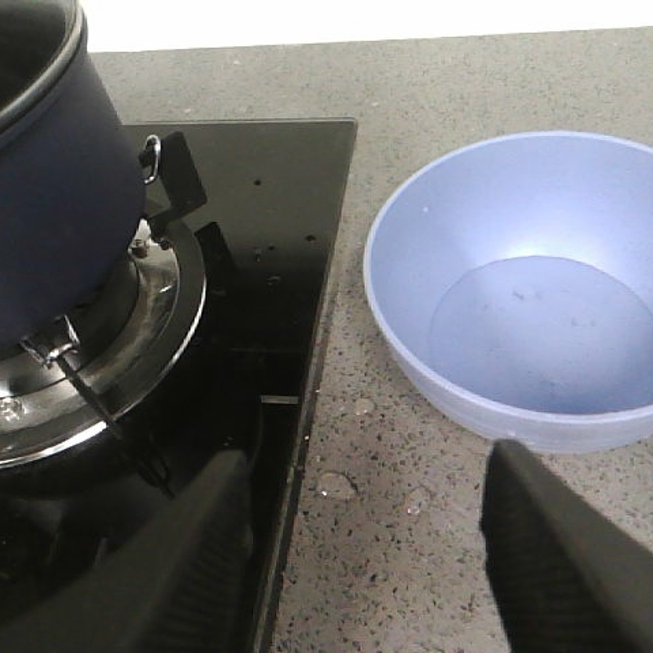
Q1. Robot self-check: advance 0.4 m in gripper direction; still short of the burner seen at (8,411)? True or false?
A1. False

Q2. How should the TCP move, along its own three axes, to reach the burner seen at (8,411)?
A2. Left: 0.165 m / down: 0.081 m / forward: 0.179 m

